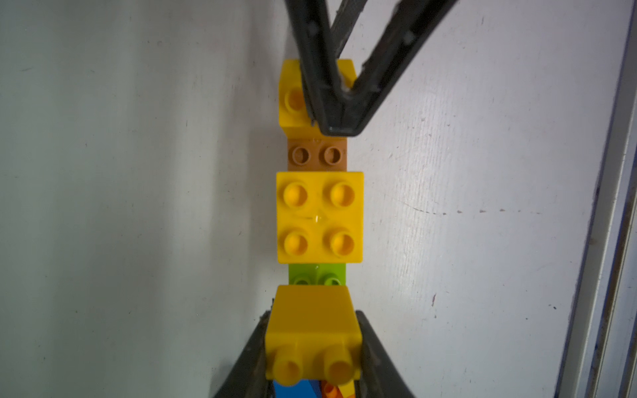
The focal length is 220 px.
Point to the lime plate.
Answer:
[316,273]

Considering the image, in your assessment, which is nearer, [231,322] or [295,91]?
[295,91]

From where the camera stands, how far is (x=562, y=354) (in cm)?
18.9

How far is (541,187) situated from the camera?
0.585ft

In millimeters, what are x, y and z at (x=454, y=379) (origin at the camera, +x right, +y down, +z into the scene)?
(119, 146, 190)

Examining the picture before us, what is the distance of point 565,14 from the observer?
0.553 ft

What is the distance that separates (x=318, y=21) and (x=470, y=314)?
22.6 cm

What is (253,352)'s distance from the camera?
71 mm

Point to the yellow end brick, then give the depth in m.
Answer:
(312, 330), 0.071 m

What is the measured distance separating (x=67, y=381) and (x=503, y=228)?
0.379 m

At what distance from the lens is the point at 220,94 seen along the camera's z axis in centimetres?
16.9

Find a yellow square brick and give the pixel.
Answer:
[320, 217]

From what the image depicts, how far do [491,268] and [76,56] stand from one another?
1.177ft

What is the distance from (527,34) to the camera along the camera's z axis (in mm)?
169

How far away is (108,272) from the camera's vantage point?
17.9 cm

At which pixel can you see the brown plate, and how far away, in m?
[316,154], 0.098 m

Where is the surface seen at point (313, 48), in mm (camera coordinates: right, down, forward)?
(0, -39, 62)

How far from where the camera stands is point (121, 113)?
17.0 cm

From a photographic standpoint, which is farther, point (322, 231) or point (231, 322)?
point (231, 322)

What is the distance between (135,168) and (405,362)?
264 millimetres
